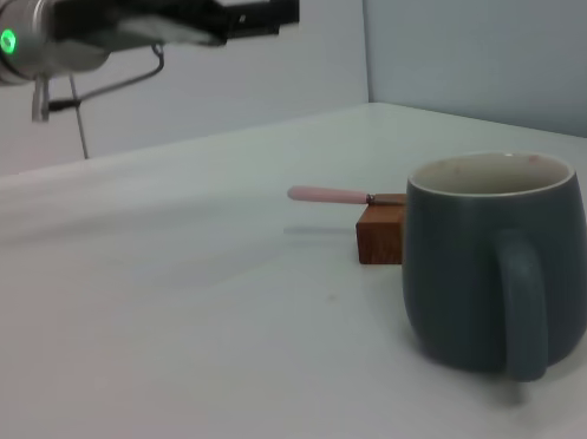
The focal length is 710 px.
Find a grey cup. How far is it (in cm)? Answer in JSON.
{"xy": [499, 270], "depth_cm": 30.1}
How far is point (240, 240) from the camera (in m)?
0.537
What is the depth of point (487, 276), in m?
0.306
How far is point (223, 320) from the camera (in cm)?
41.2
